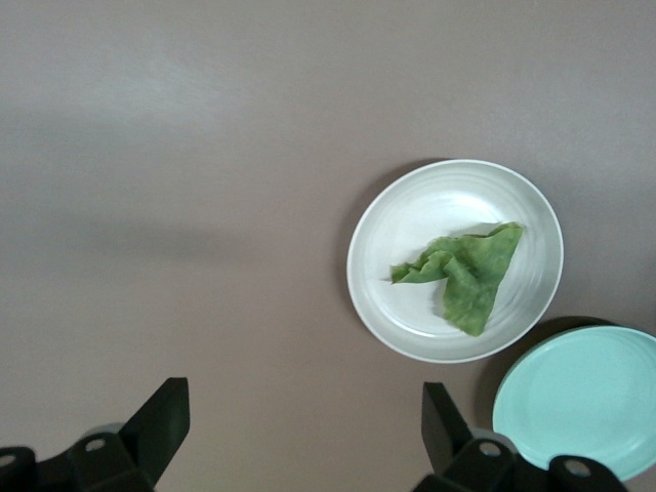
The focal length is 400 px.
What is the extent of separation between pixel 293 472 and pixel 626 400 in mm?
377

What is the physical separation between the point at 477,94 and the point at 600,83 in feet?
0.348

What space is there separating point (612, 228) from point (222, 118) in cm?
38.0

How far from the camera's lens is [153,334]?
16.51 inches

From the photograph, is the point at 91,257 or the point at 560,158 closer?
the point at 560,158

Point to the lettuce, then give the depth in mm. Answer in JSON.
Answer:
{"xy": [462, 274], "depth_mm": 362}

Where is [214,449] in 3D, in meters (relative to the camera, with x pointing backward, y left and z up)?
(-0.458, 0.135, -0.231)

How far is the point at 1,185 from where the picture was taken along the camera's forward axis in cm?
37.9

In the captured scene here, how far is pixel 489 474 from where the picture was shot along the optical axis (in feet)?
0.310

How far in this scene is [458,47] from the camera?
33.8 cm

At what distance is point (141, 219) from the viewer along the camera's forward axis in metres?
0.385

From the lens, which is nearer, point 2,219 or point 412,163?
point 412,163

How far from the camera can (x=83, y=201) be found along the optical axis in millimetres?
381

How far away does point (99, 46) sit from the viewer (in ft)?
1.127

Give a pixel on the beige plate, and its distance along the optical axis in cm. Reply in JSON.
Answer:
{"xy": [409, 220], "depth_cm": 37.4}

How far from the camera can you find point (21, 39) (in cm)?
34.4

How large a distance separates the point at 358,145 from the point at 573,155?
0.197m

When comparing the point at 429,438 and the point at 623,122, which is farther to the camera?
the point at 623,122

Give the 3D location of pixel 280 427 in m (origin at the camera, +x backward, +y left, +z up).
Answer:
(-0.447, 0.058, -0.201)
